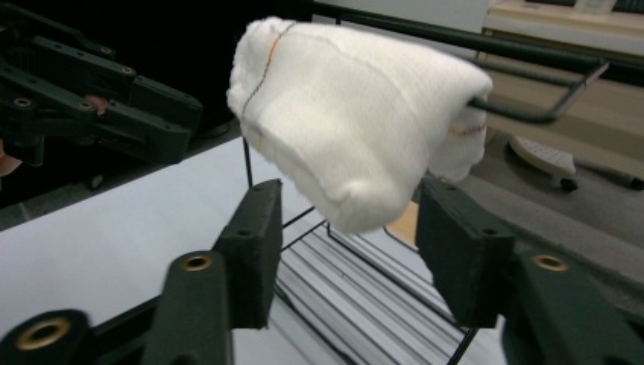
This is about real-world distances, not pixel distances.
Operator: Quick check: how far is the spot at pixel (506, 254) from the spot at pixel (556, 250)?
Robot: 146.4 cm
Operator: Straight-line distance, the spot at pixel (227, 196) to the spot at pixel (454, 199)?
Robot: 44.0 cm
Operator: Distance from the spot at pixel (602, 151) to the spot at pixel (464, 26)?
Robot: 63.5 cm
Operator: Which is closer to where the photo was taken from, the spot at pixel (454, 199) or the spot at pixel (602, 151)?
Robot: the spot at pixel (454, 199)
Operator: How far does the camera sit from the spot at pixel (464, 26)?
Robot: 119.2 cm
Operator: how much deeper in the frame is the spot at pixel (556, 250) than the spot at pixel (303, 307)
Robot: 88.8 cm
